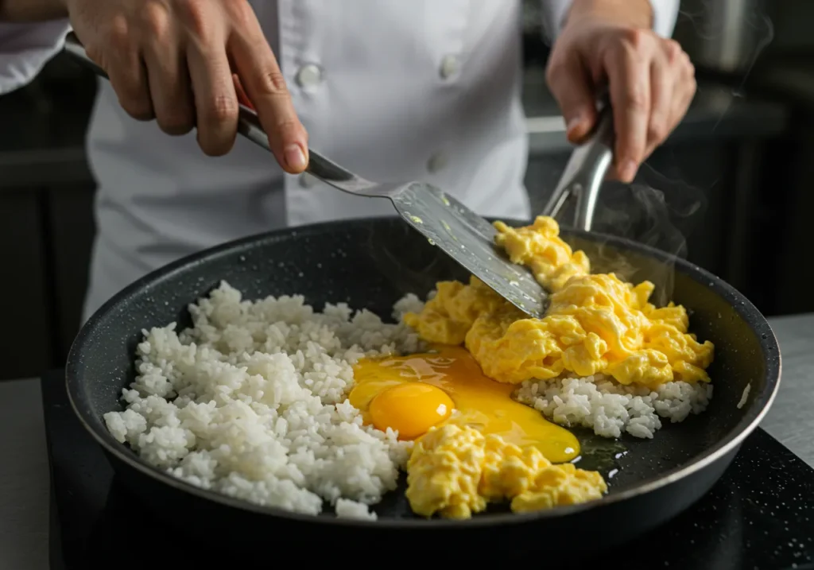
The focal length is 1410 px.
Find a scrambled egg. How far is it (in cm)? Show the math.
Location: (568, 322)
Edge pixels: (407, 314), (712, 348)
Size in pixels = √((712 − 407)² + (348 − 314)²) = 307 px
Physical size ≈ 14.4 cm
Depth = focal length × physical size / size in pixels = 1410 × 14.4 / 307 = 66.1 cm
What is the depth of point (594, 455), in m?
0.609
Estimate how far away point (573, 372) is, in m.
0.654
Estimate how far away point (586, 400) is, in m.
0.631
